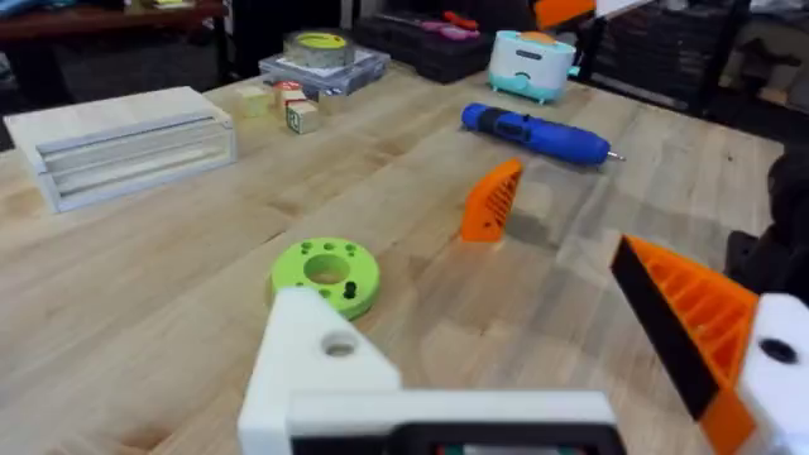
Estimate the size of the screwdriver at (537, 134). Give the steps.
True size ≈ 23.7 cm
Opposite edges: (463, 112), (624, 160)
Apparent size = √((624 - 463)² + (160 - 112)²) = 168 px
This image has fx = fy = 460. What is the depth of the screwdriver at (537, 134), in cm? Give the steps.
Depth = focal length · true size / apparent size = 460 · 23.7 / 168 = 64.9 cm
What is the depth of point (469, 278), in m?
0.421
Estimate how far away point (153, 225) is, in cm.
42.8
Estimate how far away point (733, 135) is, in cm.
78.8
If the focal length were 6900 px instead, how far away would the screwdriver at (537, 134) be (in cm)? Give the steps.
Depth = focal length · true size / apparent size = 6900 · 23.7 / 168 = 973.4 cm
